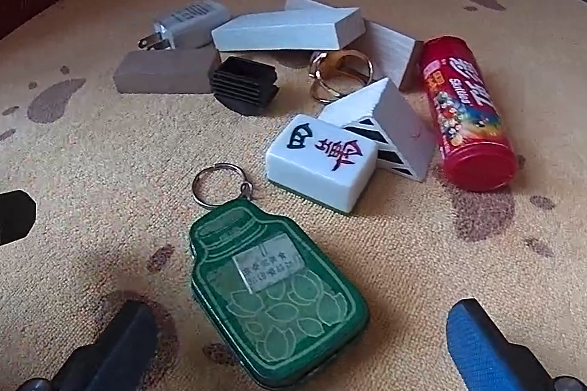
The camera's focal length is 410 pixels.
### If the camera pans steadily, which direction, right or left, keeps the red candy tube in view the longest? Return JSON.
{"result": "right"}

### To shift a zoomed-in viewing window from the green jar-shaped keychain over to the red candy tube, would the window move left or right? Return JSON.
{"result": "right"}

